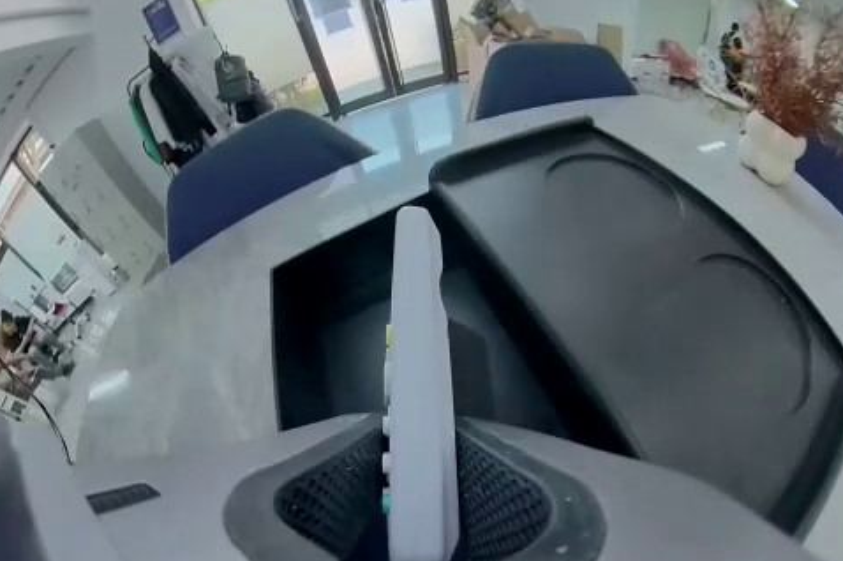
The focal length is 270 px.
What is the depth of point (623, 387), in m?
0.08
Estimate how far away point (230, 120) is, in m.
1.97
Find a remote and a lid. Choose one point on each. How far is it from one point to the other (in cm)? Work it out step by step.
Remote: at (420, 359), depth ≈ 9.6 cm
Lid: at (660, 306), depth ≈ 9.5 cm
Gap in the image plane ≈ 10.9 cm
Depth gap = 9.6 − 9.5 = 0.1 cm
Straight-line distance = √(gap in the image plane² + depth gap²) = √(10.9² + 0.1²) = 10.9 cm
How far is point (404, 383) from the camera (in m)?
0.09
